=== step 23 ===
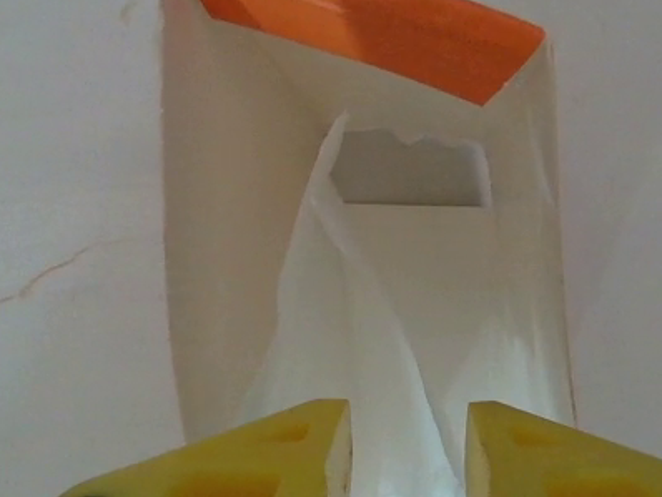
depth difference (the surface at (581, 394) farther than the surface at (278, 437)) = 0.13 metres
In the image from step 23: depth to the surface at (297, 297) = 0.21 metres
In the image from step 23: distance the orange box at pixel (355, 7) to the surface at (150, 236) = 0.14 metres
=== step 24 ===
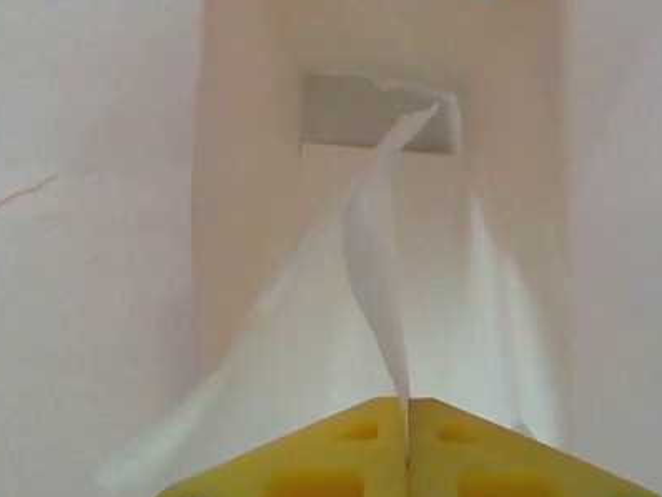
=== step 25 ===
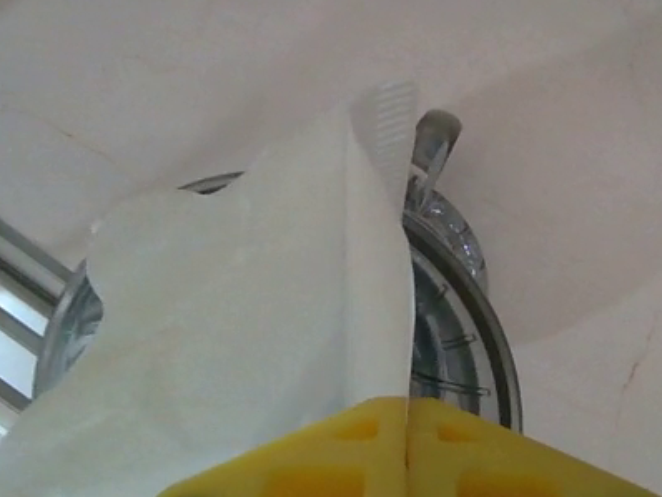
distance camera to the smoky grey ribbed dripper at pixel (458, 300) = 0.14 metres
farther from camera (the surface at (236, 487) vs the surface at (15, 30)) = the surface at (15, 30)
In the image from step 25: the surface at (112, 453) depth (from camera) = 0.13 metres
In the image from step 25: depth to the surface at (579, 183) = 0.29 metres
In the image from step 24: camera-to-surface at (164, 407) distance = 0.21 metres
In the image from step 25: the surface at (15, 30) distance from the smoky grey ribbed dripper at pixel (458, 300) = 0.29 metres
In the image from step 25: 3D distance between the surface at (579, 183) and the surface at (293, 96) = 0.14 metres
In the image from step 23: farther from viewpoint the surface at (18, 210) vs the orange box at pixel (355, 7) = the surface at (18, 210)
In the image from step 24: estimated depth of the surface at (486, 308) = 0.22 metres
